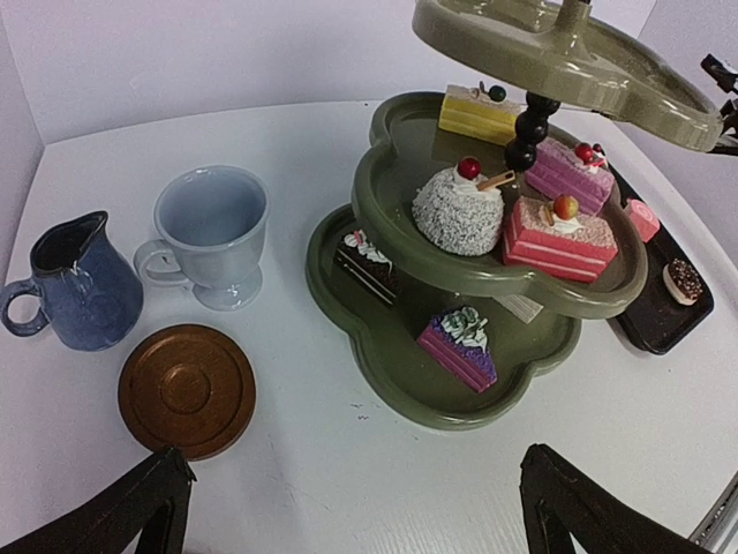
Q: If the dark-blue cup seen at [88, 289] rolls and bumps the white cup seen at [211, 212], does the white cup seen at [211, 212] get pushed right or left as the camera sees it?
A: Right
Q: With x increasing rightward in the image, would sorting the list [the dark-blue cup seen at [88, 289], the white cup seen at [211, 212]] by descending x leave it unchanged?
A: No
